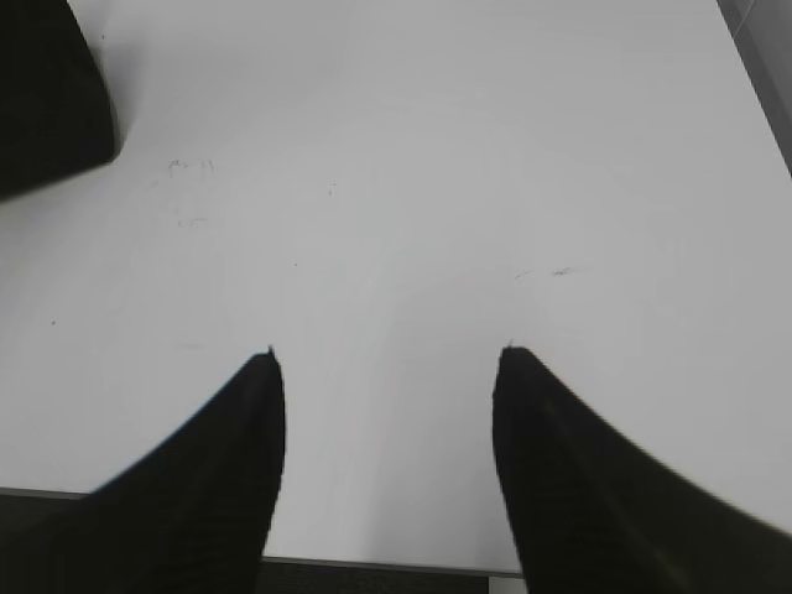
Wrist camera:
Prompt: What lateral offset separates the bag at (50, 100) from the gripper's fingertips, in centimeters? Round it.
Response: left 22 centimeters

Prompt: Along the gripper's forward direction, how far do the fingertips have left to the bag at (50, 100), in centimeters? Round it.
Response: 32 centimeters

